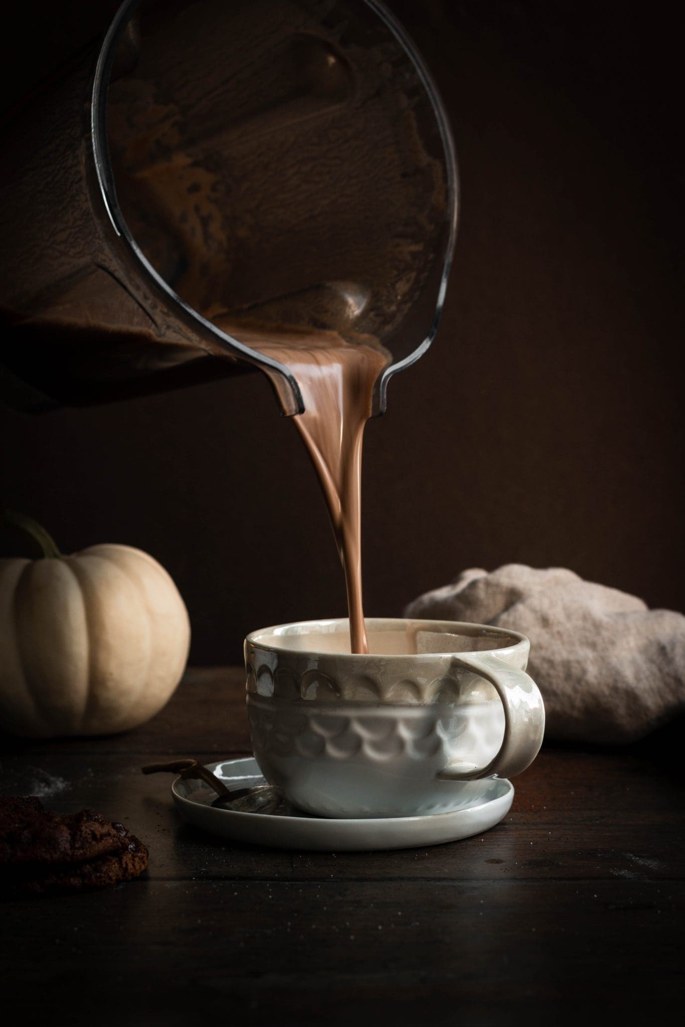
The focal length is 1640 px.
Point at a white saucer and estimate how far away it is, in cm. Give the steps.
Pixel: (325, 828)
Edges: (178, 809), (498, 822)
Span in the image = sqrt((498 - 178)**2 + (822 - 809)**2) = 320 px
Real span ~ 13.7 cm
Distance from the camera = focal length * real span / span in the image = 1640 * 13.7 / 320 = 70.2 cm
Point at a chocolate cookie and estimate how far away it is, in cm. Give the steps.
Pixel: (82, 872)
Edges: (5, 888), (147, 858)
Span in the image = sqrt((147 - 5)**2 + (888 - 858)**2) = 145 px
Real span ~ 5.8 cm
Distance from the camera = focal length * real span / span in the image = 1640 * 5.8 / 145 = 65.6 cm
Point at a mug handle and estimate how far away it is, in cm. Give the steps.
Pixel: (515, 719)
Edges: (499, 777), (510, 664)
Span in the image = sqrt((510 - 499)**2 + (777 - 664)**2) = 114 px
Real span ~ 4.7 cm
Distance from the camera = focal length * real span / span in the image = 1640 * 4.7 / 114 = 67.6 cm
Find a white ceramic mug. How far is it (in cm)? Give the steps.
Pixel: (389, 714)
Edges: (250, 716), (543, 712)
Span in the image = sqrt((543 - 250)**2 + (716 - 712)**2) = 293 px
Real span ~ 12.4 cm
Distance from the camera = focal length * real span / span in the image = 1640 * 12.4 / 293 = 69.4 cm
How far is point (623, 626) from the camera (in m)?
0.92
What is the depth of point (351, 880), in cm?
66.4
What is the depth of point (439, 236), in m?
0.92
